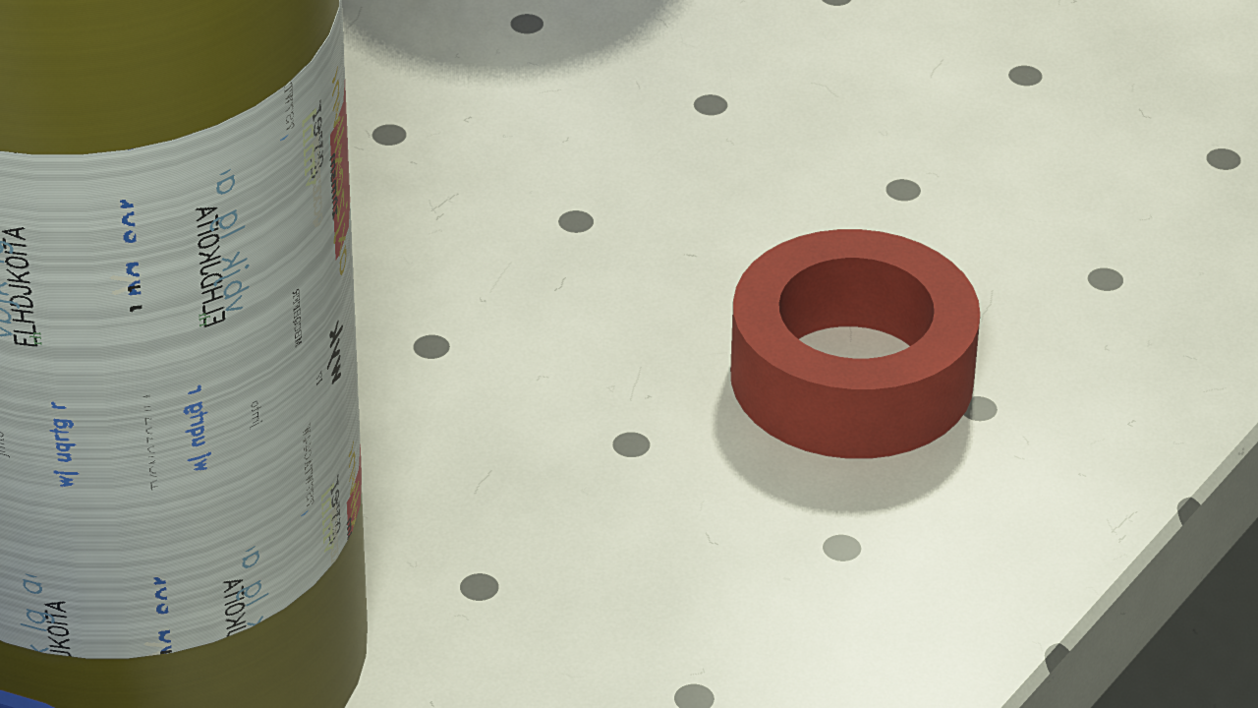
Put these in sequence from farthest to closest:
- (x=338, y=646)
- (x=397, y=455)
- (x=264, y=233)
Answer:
(x=397, y=455)
(x=338, y=646)
(x=264, y=233)

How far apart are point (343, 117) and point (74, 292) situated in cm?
5.9

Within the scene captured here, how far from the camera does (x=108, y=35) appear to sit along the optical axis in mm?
651

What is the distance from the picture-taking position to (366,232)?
895 millimetres

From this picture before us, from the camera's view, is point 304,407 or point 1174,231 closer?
point 304,407

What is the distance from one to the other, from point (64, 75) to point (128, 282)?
44 millimetres

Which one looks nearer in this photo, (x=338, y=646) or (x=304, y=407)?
(x=304, y=407)

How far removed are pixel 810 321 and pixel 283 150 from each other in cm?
20.7

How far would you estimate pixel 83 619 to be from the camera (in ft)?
2.409

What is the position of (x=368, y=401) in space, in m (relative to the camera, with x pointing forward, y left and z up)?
(0.854, 0.054, -0.010)

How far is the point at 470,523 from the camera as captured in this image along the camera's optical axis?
82.6 centimetres

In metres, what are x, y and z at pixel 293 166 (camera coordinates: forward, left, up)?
(0.692, 0.056, 0.031)

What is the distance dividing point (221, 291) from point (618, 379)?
0.180m

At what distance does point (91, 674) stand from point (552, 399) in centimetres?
14.6

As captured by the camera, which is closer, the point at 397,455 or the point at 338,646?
the point at 338,646

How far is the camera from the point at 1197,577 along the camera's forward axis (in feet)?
2.799

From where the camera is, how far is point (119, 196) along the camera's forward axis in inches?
26.46

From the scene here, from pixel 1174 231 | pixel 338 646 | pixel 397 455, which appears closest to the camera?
pixel 338 646

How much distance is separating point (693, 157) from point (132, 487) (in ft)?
0.772

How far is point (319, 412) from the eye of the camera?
733 millimetres

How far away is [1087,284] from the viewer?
0.885m

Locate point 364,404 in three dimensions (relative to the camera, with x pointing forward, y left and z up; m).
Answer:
(0.853, 0.055, -0.010)

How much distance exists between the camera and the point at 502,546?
0.822 metres
